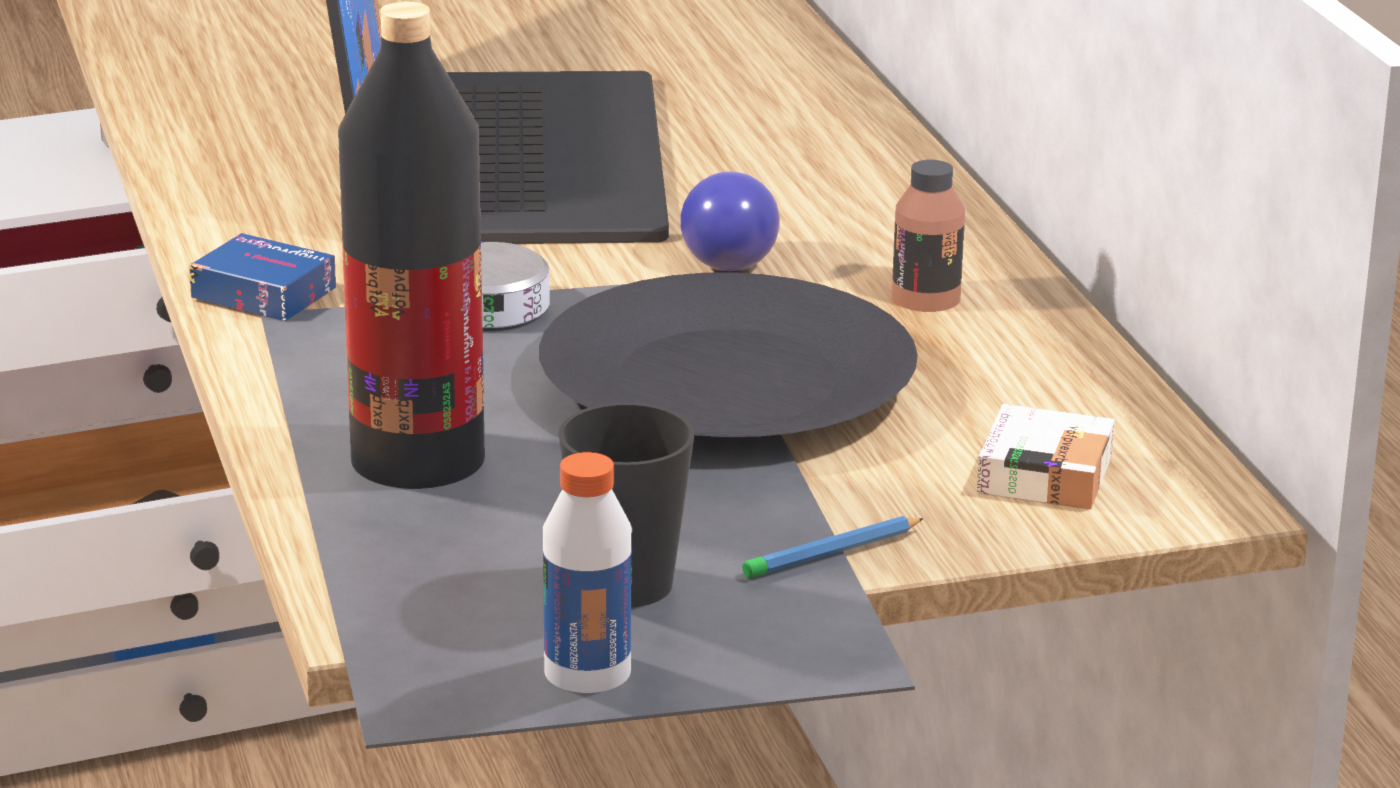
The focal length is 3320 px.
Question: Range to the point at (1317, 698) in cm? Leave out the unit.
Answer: 217

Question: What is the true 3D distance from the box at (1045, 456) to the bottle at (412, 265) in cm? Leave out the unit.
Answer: 43

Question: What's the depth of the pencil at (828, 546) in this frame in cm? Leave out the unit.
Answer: 207

